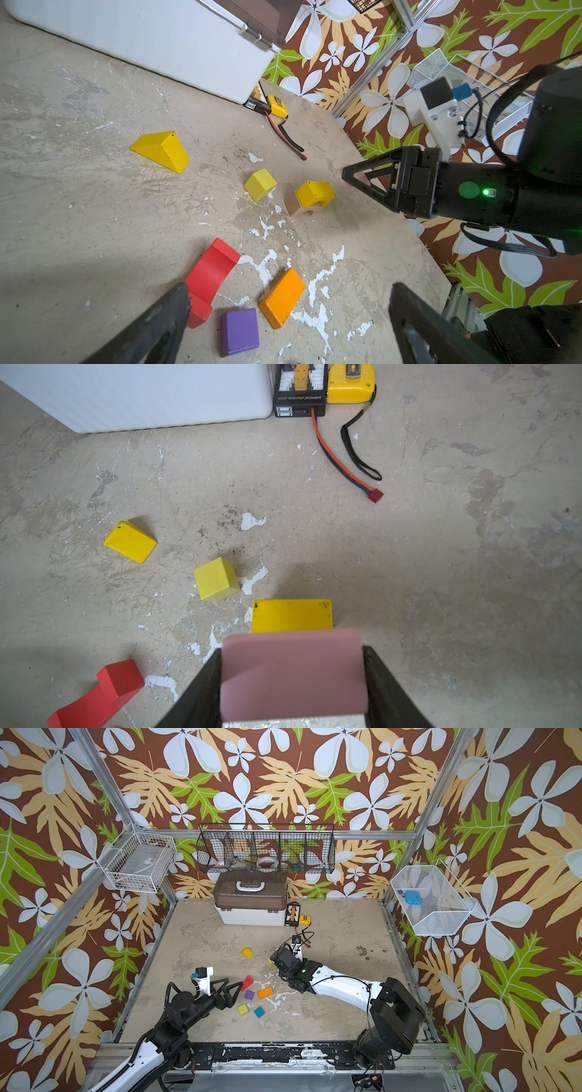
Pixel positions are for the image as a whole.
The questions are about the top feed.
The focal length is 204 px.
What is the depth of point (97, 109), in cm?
23.3
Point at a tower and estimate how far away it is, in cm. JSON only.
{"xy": [315, 194], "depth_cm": 30.3}
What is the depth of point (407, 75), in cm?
75.7
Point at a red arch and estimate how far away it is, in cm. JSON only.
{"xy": [210, 277], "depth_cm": 19.3}
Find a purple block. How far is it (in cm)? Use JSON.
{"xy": [239, 330], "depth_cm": 18.0}
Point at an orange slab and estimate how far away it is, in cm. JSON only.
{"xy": [283, 298], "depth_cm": 22.5}
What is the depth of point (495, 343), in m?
0.344
